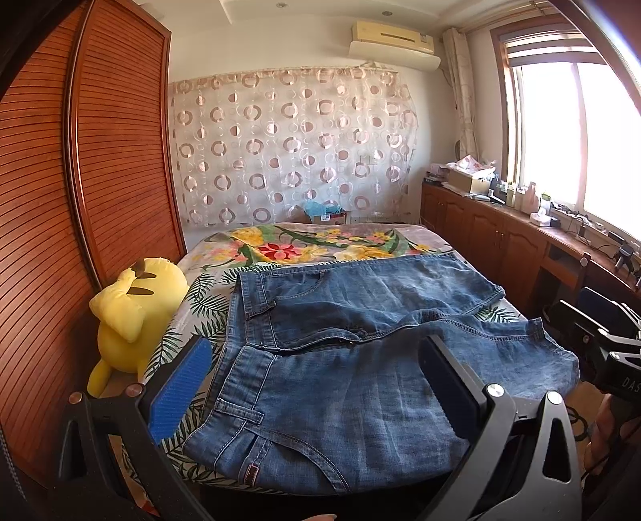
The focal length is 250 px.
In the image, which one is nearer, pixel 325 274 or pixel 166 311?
pixel 325 274

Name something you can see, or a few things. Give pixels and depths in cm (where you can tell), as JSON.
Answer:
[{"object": "small cardboard box", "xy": [330, 218], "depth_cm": 200.0}, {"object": "slatted wooden wardrobe", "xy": [100, 160]}, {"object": "bed", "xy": [320, 244], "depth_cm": 135.3}, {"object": "yellow plush toy", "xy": [136, 312], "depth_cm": 47.7}]

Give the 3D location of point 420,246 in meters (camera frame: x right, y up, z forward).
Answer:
(0.595, 0.125, 1.287)

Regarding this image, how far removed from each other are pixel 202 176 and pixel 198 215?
36.3 cm

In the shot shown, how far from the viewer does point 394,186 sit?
2.09 m

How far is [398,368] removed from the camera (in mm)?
271

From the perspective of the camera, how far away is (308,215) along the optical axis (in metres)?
2.08

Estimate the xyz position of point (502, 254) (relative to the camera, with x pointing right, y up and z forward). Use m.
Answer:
(1.203, 0.090, 1.244)

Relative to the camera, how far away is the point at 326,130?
1869 mm

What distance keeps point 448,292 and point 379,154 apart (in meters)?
1.88

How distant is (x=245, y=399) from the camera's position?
243 mm

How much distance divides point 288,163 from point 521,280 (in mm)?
1952

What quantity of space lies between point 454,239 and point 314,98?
1.63 m

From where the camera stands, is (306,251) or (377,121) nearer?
(306,251)

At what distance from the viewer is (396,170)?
2025 millimetres

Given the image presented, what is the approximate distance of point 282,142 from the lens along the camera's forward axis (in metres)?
1.89

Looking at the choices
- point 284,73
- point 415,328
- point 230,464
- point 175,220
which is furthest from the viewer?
point 284,73

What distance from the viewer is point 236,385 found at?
0.822 ft
